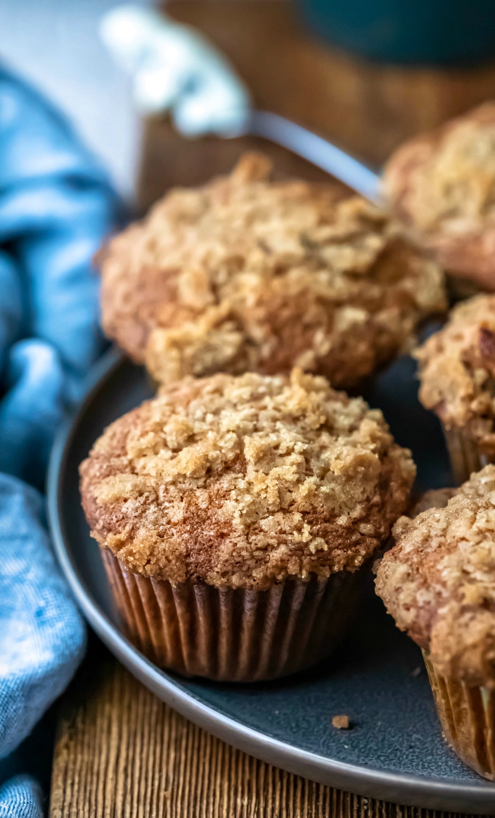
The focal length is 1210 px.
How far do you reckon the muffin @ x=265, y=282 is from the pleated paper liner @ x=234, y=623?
around 0.091 metres

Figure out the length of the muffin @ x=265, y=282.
around 0.090 metres

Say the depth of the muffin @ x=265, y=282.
around 0.316 metres

